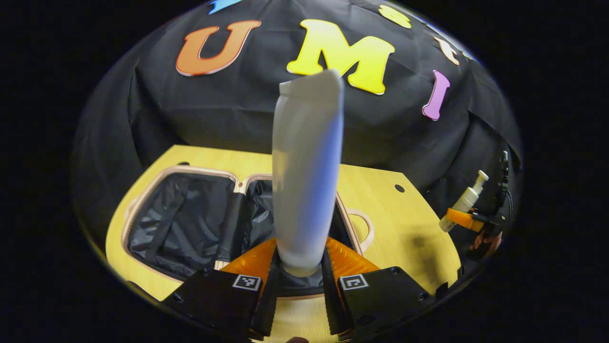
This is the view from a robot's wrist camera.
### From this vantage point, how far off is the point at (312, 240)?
about 3 inches

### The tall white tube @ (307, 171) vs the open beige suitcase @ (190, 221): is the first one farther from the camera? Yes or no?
no

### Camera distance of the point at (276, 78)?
about 14 inches

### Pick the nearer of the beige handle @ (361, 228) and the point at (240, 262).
the point at (240, 262)

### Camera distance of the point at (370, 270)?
about 3 inches

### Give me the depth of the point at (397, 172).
about 26 inches

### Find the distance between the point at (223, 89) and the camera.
about 14 inches

